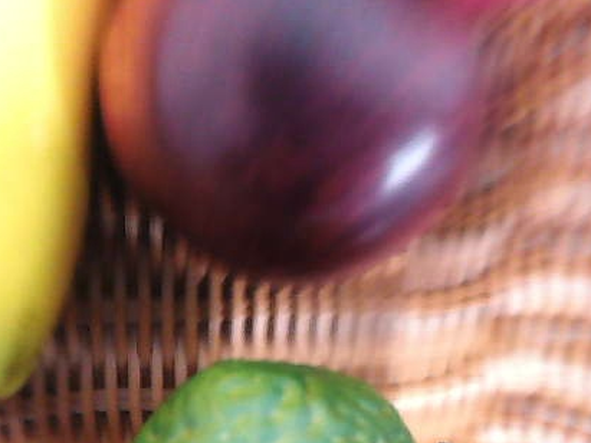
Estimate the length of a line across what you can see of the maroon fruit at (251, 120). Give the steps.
Actual span: about 6.6 cm
Opposite edges: (104, 120), (485, 120)
Span in the image = 485 - 104 = 381 px
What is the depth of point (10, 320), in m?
0.12
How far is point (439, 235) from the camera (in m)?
0.17
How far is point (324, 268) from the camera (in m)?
0.12
